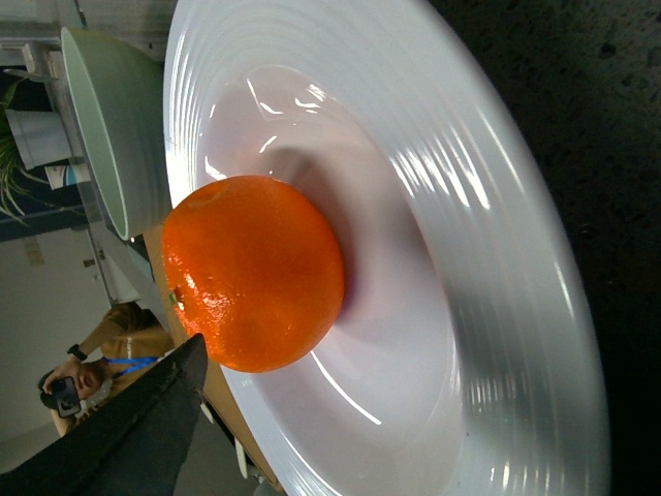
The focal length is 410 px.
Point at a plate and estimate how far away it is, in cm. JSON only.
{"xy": [379, 423], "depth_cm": 15.6}
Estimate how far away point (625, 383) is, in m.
0.087
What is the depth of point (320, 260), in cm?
13.9
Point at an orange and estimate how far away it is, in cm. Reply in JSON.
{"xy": [253, 257], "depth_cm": 13.0}
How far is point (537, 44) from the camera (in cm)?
8.2
